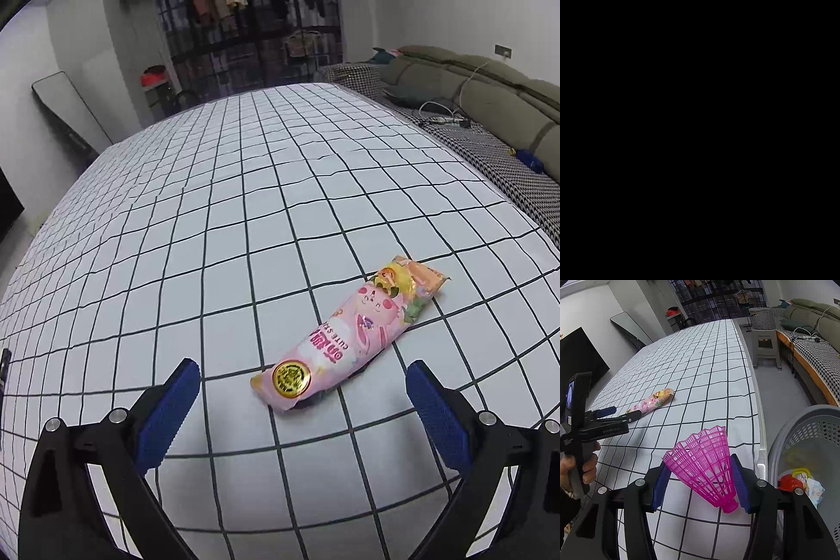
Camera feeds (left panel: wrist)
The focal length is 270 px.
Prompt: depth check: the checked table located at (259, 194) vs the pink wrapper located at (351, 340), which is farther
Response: checked table

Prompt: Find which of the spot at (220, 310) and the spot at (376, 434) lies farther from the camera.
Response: spot at (220, 310)

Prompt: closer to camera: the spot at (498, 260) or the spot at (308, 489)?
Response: spot at (308, 489)

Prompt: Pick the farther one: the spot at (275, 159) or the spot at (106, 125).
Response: spot at (106, 125)

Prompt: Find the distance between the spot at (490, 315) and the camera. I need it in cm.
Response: 13.4

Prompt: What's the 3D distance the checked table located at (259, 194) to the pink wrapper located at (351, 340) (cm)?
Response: 18.9

